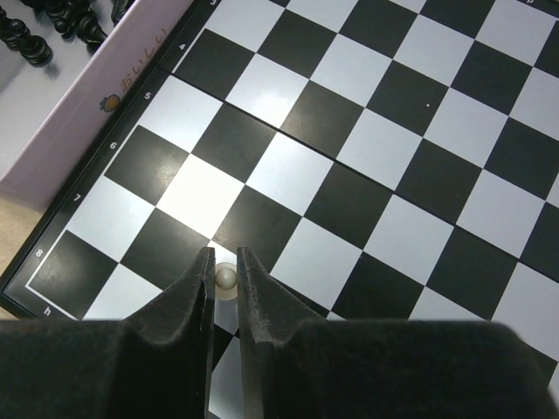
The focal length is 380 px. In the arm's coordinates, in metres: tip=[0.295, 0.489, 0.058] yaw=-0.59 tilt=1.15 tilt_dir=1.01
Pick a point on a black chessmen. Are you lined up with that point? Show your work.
Black chessmen: at (36, 51)
Where the gripper would land, going straight down: (229, 263)
Gap right in the picture ≈ -0.110 m
Gap up in the picture ≈ 0.119 m
Picture right, in the arm's axes = (cos(yaw), sin(yaw)) = (cos(-0.59), sin(-0.59)) = (0.831, -0.556)
Picture up, in the arm's axes = (-sin(yaw), cos(yaw)) = (0.556, 0.831)
Move = gap right × picture right + gap up × picture up = -0.110 × (0.831, -0.556) + 0.119 × (0.556, 0.831) = (-0.025, 0.160) m
Goal = tip + move = (0.295, 0.489) + (-0.025, 0.160) = (0.270, 0.649) m
Length of the move = √((-0.025)² + 0.160²) = 0.162 m
Lined up (within 0.02 m)? 0.162 ≥ 0.02, so no
